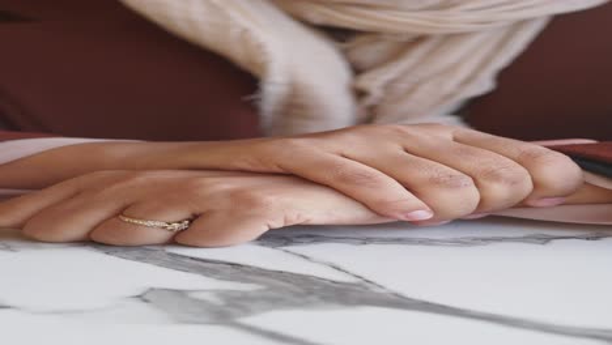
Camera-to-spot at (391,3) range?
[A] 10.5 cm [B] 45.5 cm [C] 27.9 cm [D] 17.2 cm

[B] 45.5 cm

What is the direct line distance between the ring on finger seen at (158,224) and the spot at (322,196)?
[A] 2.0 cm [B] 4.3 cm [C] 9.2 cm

[B] 4.3 cm

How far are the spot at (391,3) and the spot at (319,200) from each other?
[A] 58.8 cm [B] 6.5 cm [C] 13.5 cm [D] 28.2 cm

[C] 13.5 cm

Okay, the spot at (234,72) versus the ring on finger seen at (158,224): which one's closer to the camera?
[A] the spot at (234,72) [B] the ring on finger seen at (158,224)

[B] the ring on finger seen at (158,224)

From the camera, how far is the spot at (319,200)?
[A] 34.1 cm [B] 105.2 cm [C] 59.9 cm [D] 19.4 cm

[A] 34.1 cm

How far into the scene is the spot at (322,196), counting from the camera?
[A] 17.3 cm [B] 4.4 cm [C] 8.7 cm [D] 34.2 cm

[D] 34.2 cm

